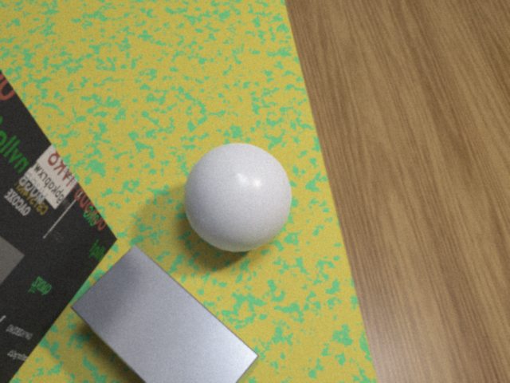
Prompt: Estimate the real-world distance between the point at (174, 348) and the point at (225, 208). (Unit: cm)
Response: ~7.8 cm

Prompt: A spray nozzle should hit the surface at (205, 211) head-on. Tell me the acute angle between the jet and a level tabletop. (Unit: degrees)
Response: ~39°

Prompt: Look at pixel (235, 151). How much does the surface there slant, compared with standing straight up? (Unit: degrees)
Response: ~61°

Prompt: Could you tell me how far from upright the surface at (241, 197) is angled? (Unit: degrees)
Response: ~66°

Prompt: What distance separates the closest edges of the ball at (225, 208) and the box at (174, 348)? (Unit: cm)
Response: ~3.0 cm

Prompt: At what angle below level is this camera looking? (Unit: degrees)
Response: ~63°

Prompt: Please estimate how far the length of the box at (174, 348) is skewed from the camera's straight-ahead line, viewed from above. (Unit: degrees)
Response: ~50°

